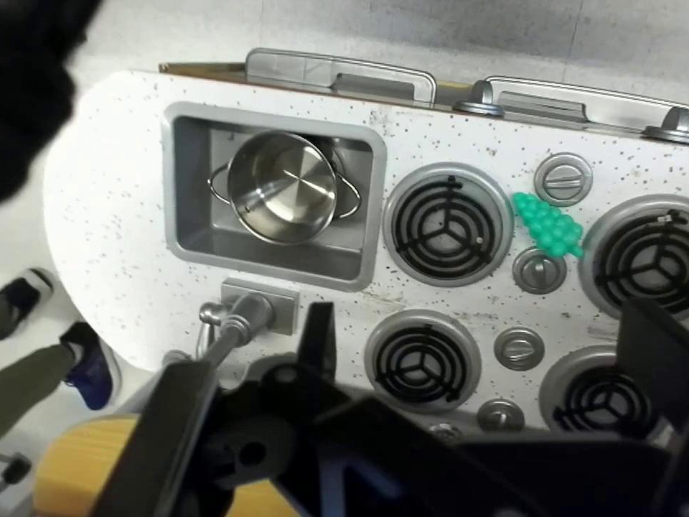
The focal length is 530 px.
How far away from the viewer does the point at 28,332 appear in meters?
1.696

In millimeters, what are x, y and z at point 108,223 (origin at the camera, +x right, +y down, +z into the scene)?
(-293, -43, 684)

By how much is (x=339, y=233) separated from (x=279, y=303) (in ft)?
0.383

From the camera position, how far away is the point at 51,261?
1549mm

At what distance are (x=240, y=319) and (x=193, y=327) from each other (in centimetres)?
11.6

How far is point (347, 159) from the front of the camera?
569 millimetres

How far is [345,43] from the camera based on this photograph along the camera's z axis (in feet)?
3.605

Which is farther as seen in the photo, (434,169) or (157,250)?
(157,250)

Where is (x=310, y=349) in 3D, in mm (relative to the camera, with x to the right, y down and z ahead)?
(-8, 22, 130)

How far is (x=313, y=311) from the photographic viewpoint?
5.96 inches

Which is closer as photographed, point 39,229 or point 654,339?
point 654,339

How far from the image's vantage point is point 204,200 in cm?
65.2

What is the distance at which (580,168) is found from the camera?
48.3 cm

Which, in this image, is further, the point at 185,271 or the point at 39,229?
the point at 39,229

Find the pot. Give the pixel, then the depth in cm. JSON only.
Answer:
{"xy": [283, 187], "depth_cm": 60.2}

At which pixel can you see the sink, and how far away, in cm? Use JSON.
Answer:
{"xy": [273, 259], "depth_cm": 62.6}

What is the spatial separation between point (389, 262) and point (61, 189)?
0.422m

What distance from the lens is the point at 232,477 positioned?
11.5 centimetres

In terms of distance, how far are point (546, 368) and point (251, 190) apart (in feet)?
1.275
